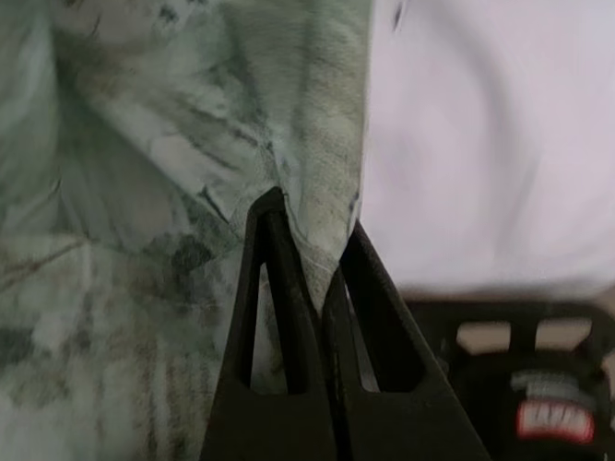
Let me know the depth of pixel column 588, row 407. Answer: Roughly 36.3 cm.
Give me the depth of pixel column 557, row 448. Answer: Roughly 34.4 cm.
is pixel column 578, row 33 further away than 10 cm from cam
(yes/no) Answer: Yes.
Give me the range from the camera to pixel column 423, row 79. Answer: Roughly 29.6 cm.
